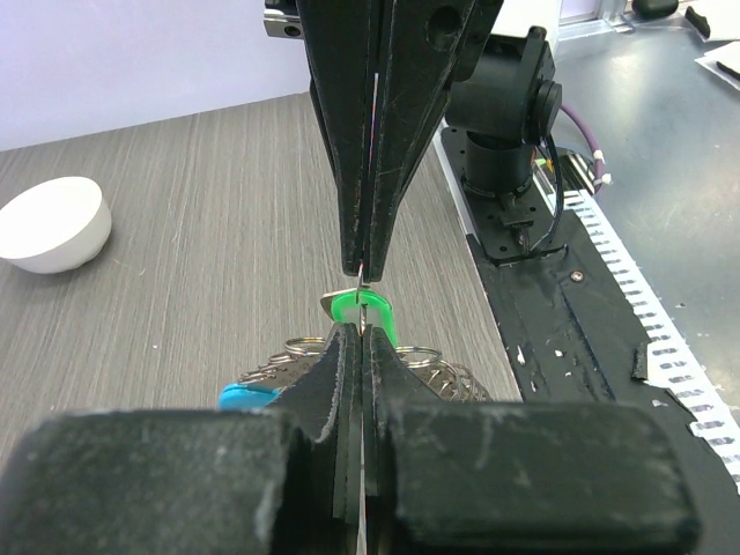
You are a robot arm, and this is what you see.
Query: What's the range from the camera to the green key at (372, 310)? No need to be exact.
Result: About 16 cm
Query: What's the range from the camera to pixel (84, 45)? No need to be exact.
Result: About 57 cm
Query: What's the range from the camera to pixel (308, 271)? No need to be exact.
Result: About 42 cm
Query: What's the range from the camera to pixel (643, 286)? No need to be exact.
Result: About 36 cm
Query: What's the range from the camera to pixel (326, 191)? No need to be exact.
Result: About 49 cm
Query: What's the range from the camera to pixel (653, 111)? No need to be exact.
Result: About 49 cm
